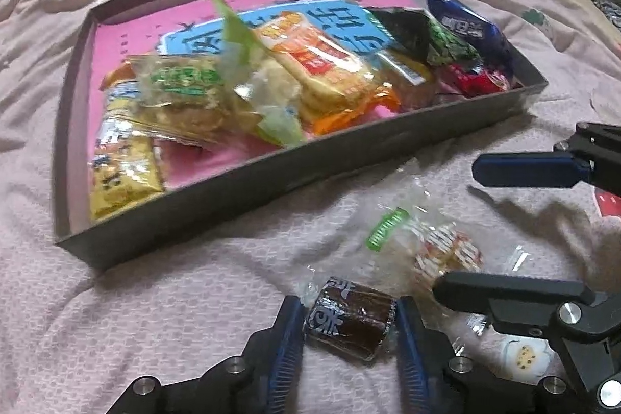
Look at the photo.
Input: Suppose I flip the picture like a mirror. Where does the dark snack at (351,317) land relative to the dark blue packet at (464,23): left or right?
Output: right
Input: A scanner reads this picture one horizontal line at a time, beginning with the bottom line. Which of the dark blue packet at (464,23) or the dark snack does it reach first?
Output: the dark snack
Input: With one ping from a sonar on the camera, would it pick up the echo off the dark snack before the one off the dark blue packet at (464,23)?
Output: yes
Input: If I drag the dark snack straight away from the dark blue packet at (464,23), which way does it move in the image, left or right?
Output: left
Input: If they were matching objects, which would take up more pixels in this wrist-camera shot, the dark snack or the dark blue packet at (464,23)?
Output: the dark snack
